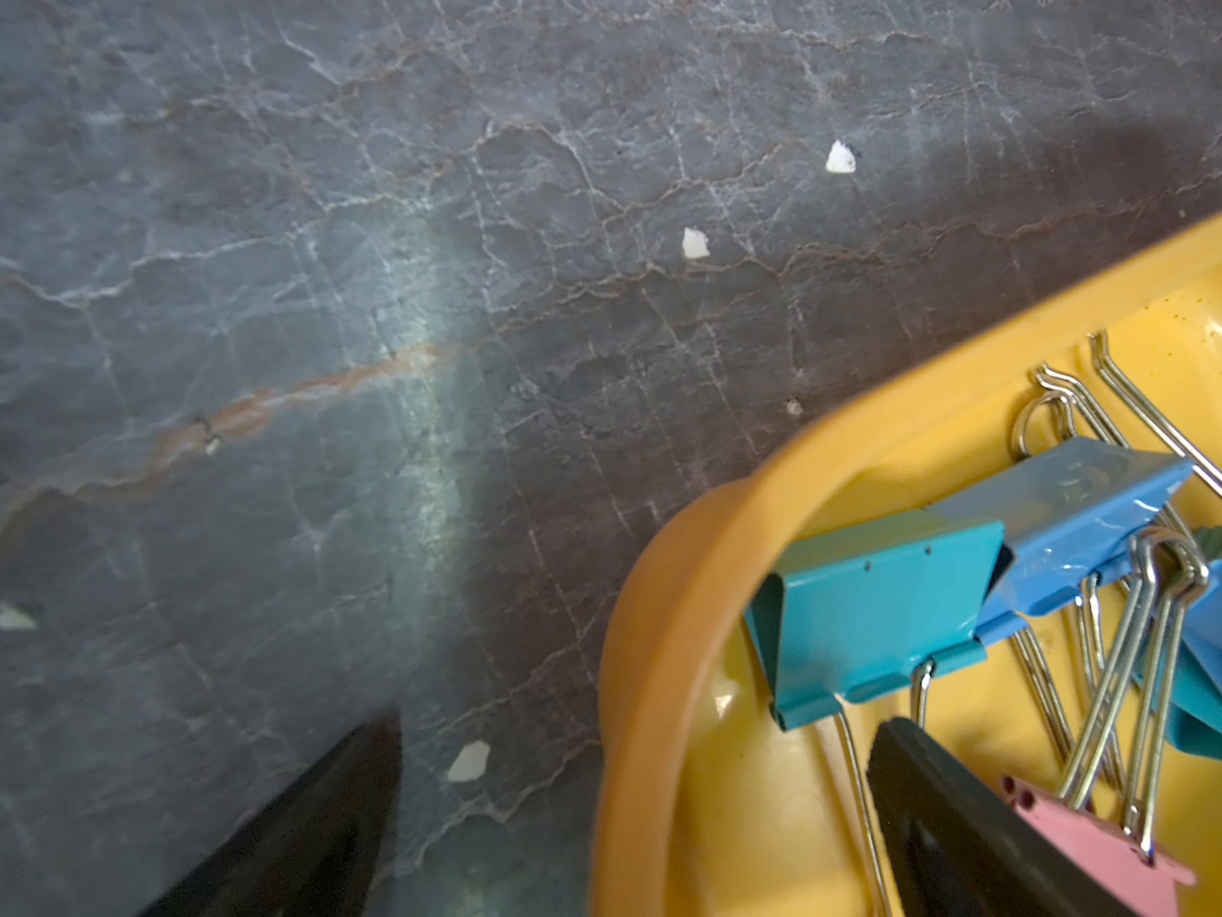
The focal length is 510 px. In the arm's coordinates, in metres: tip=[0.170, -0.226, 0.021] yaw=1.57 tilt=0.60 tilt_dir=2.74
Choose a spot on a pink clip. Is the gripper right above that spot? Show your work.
Pink clip: at (1144, 883)
Spot straight below the gripper: (615, 712)
Gap right in the image ≈ 0.107 m
Gap up in the image ≈ -0.033 m
Image right, in the arm's axes = (cos(yaw), sin(yaw)) = (cos(1.57), sin(1.57)) = (0.001, 1.000)
Image up, in the arm's axes = (-sin(yaw), cos(yaw)) = (-1.000, 0.001)
Move = gap right · image right + gap up · image up = 0.107 · (0.001, 1.000) + (-0.033) · (-1.000, 0.001) = (0.033, 0.107) m
New position = tip + move = (0.170, -0.226) + (0.033, 0.107) = (0.203, -0.119) m
Distance to move = √(0.033² + 0.107²) = 0.112 m
Lined up (within 0.02 m)? 0.112 ≥ 0.02, so no
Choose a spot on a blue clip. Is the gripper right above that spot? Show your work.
Blue clip: at (869, 597)
Spot straight below the gripper: (615, 712)
Gap right in the image ≈ 0.044 m
Gap up in the image ≈ 0.025 m
Image right, in the arm's axes = (cos(yaw), sin(yaw)) = (cos(1.57), sin(1.57)) = (0.001, 1.000)
Image up, in the arm's axes = (-sin(yaw), cos(yaw)) = (-1.000, 0.001)
Move = gap right · image right + gap up · image up = 0.044 · (0.001, 1.000) + 0.025 · (-1.000, 0.001) = (-0.025, 0.044) m
New position = tip + move = (0.170, -0.226) + (-0.025, 0.044) = (0.145, -0.182) m
Distance to move = √((-0.025)² + 0.044²) = 0.051 m
Lined up (within 0.02 m)? 0.051 ≥ 0.02, so no
